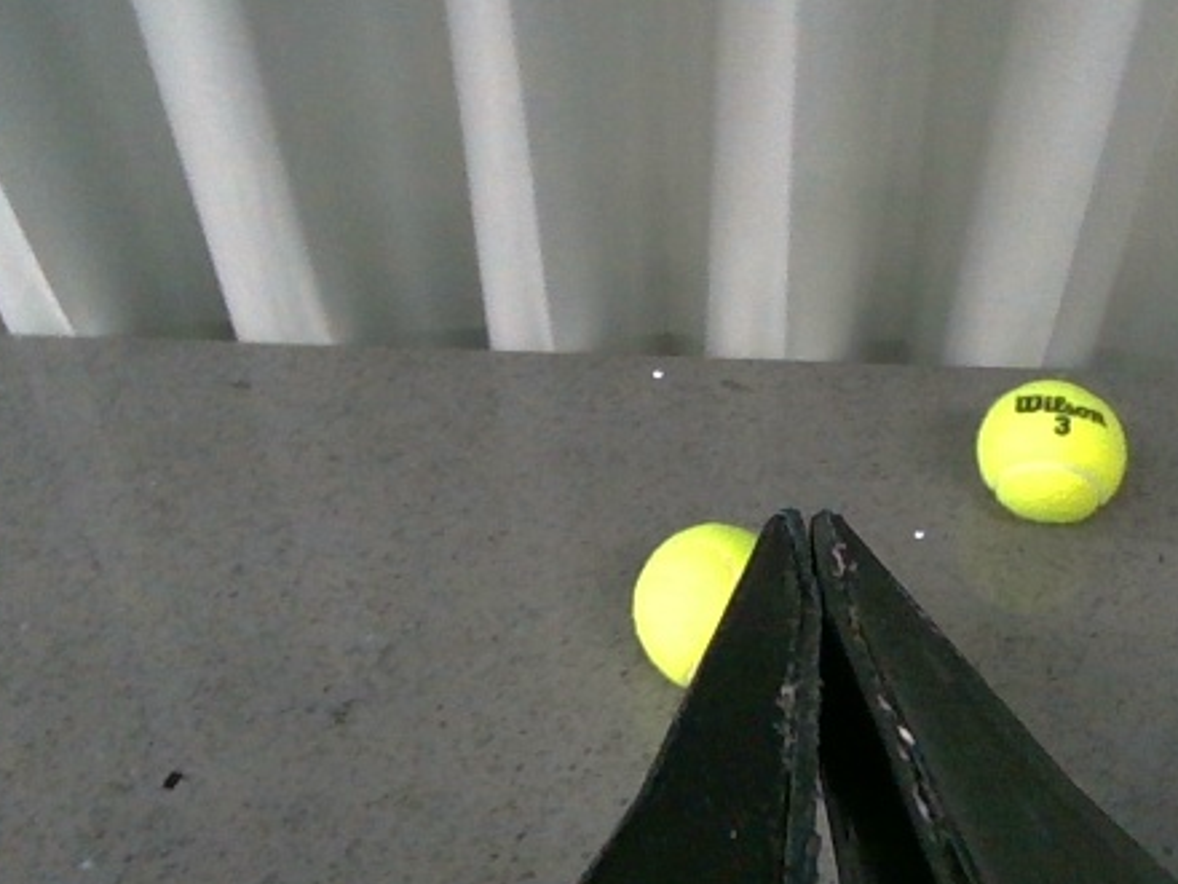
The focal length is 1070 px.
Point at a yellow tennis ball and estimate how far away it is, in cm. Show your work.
Pixel: (1053, 448)
Opposite edges: (978, 451), (1125, 451)
Size in pixels = 1125 - 978 = 147 px
Real size ≈ 6.8 cm
Distance = focal length · real size / size in pixels = 1070 · 6.8 / 147 = 49.5 cm
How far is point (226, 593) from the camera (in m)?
0.482
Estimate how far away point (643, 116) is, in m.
0.571
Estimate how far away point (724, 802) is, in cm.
6.5
